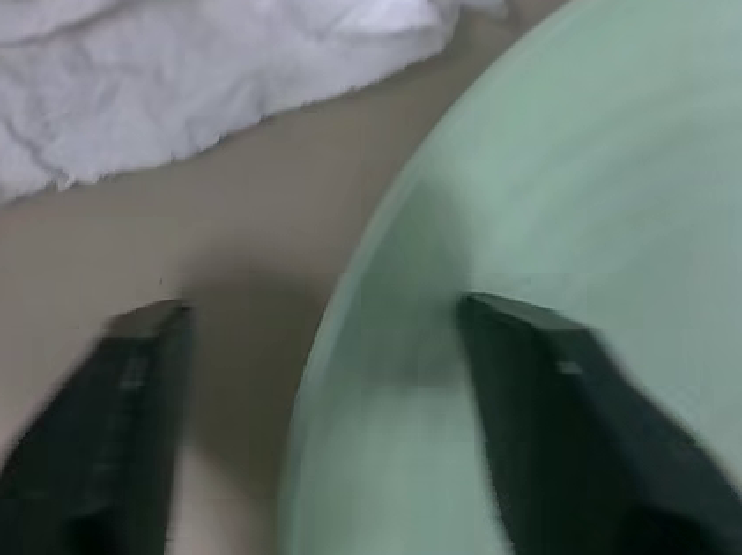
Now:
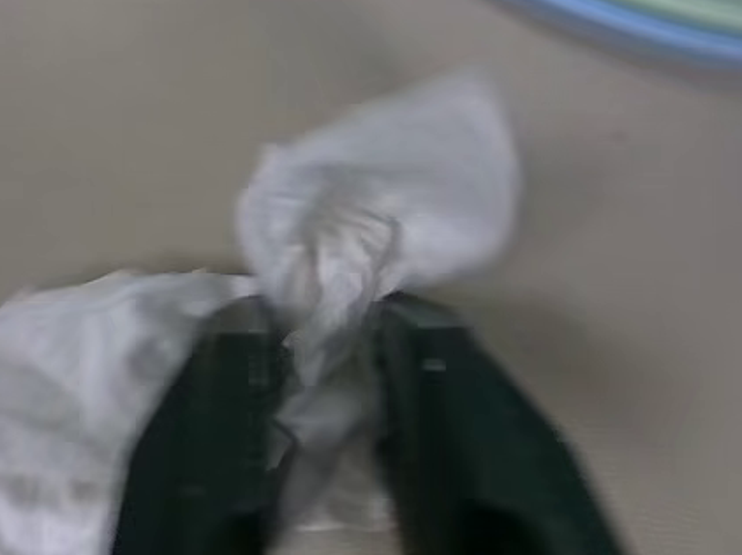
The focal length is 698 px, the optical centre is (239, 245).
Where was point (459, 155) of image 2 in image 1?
out of view
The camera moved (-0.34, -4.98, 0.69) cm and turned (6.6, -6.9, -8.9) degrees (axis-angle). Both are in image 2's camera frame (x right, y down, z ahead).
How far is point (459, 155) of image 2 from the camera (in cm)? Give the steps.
Same point in image 1: out of view, so can't triangulate
Depth by eye: about 9.4 cm
